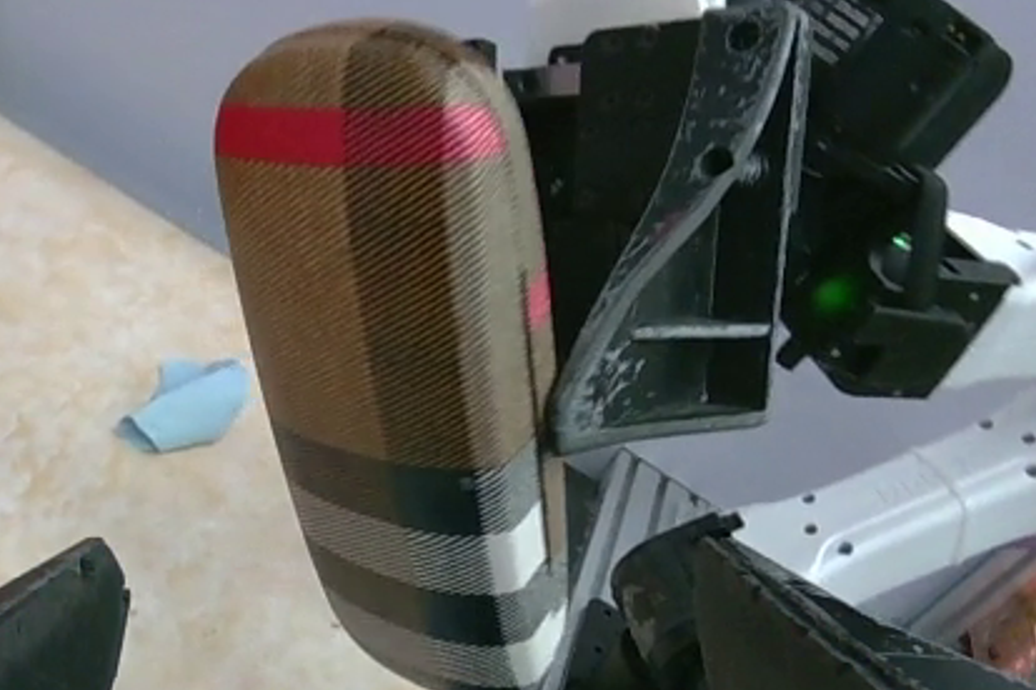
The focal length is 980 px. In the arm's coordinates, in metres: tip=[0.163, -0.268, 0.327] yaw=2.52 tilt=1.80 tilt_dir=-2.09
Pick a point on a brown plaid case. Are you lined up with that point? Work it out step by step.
Brown plaid case: pixel (376, 181)
Where the gripper would land if lowered vertically: below the image
Gap right in the image ≈ -0.022 m
Gap up in the image ≈ 0.049 m
Image right, in the arm's axes = (cos(yaw), sin(yaw)) = (cos(2.52), sin(2.52)) = (-0.813, 0.582)
Image up, in the arm's axes = (-sin(yaw), cos(yaw)) = (-0.582, -0.813)
Move = gap right × image right + gap up × image up = -0.022 × (-0.813, 0.582) + 0.049 × (-0.582, -0.813) = (-0.011, -0.053) m
Target = tip + move = (0.163, -0.268) + (-0.011, -0.053) = (0.152, -0.321) m
Distance to move = √((-0.011)² + (-0.053)²) = 0.054 m
Lined up (within 0.02 m)? 0.054 ≥ 0.02, so no
